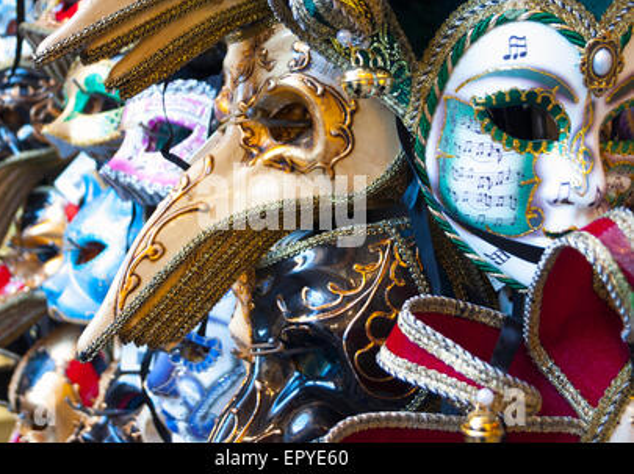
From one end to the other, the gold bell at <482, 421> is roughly 3.2 cm.
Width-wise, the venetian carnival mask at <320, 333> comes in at 16.8 cm.
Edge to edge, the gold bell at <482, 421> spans 2.2 cm.
